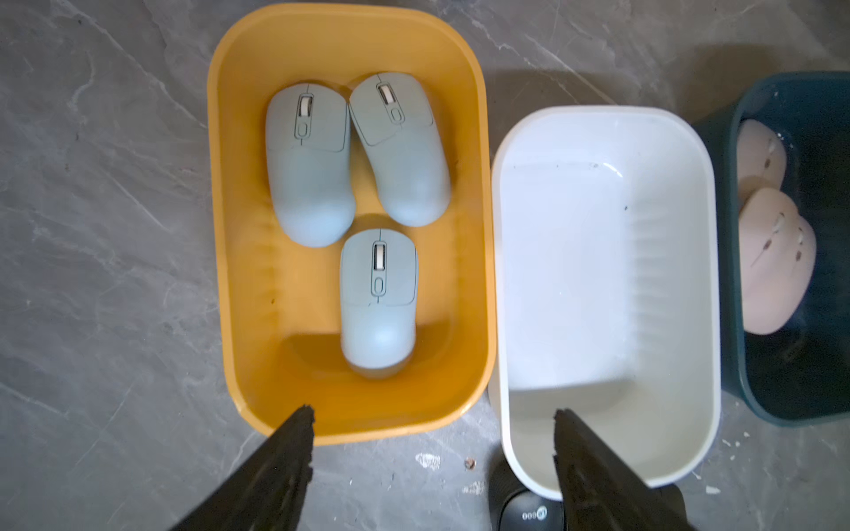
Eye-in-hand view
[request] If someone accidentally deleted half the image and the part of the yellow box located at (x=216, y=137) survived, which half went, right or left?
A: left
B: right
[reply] B: right
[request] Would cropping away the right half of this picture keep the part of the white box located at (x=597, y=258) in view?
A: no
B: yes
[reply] A: no
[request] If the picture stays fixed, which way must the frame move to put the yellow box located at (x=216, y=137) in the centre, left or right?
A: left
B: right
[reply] A: left
